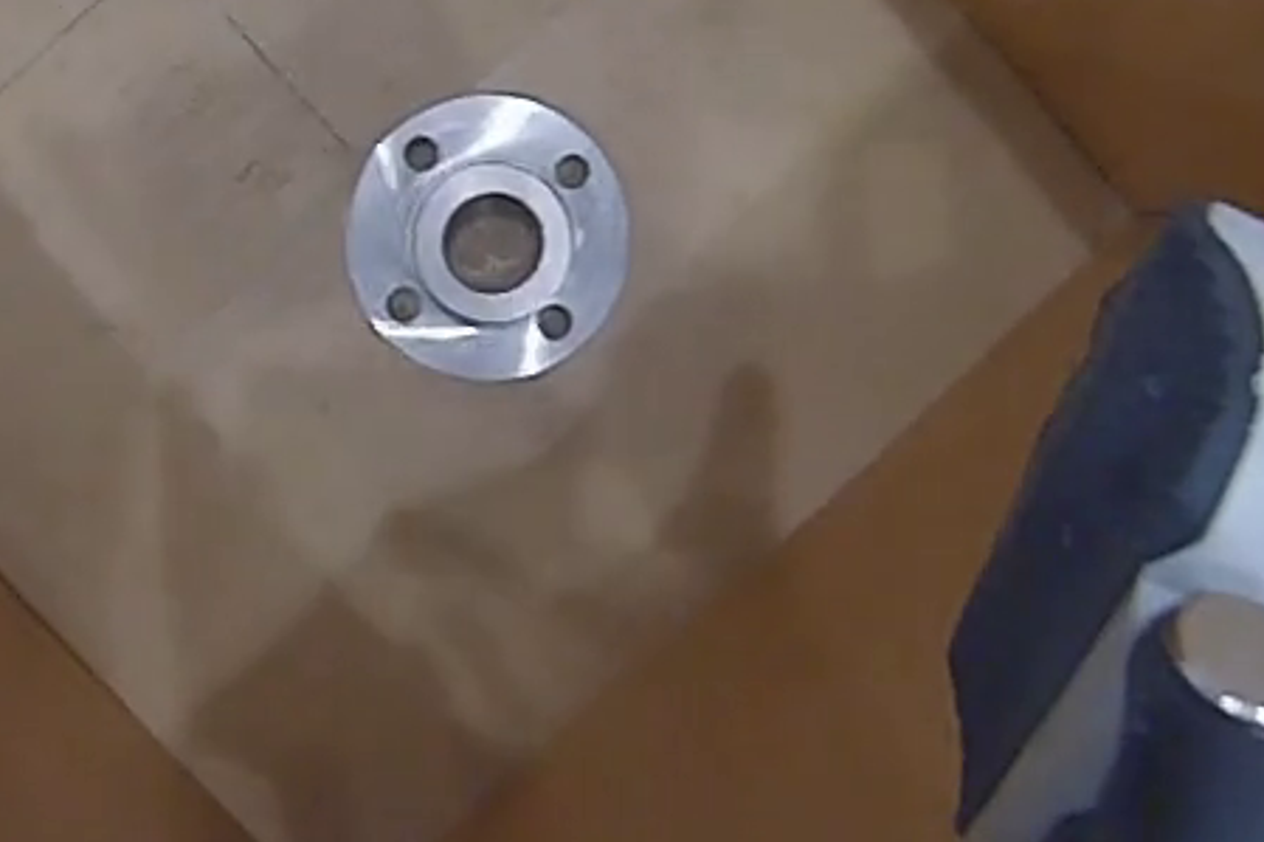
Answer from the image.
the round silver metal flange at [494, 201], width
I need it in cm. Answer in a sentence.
The width across the round silver metal flange at [494, 201] works out to 5.5 centimetres.
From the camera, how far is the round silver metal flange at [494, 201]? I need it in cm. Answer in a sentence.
Seen from the camera, the round silver metal flange at [494, 201] lies at a depth of 25.6 centimetres.
